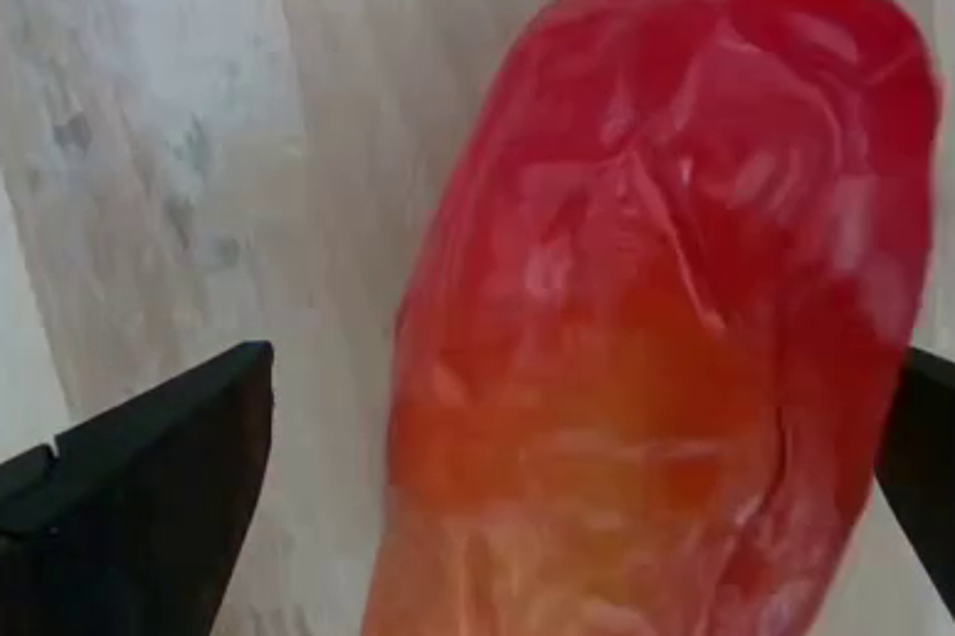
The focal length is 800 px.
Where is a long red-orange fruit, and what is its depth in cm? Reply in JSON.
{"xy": [679, 292], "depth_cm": 8.1}
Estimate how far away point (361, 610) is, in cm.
14.2
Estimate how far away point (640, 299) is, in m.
0.082
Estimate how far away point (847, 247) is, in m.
0.083
